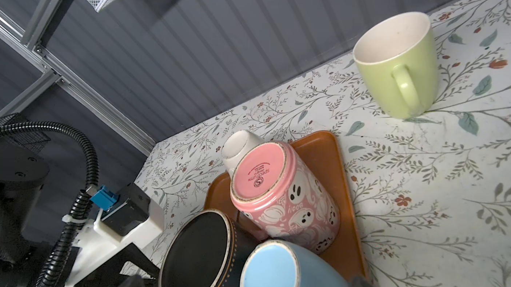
<question>To line the light green mug at pixel (410, 56) up vertically with the pink mug at pixel (279, 195) in the picture, must the light green mug at pixel (410, 56) slide to the right?</question>
<answer>no</answer>
<question>If the gripper drifted off the pink mug at pixel (279, 195) and ended up over the light green mug at pixel (410, 56), which way did it drift, left or right?</question>
<answer>right</answer>
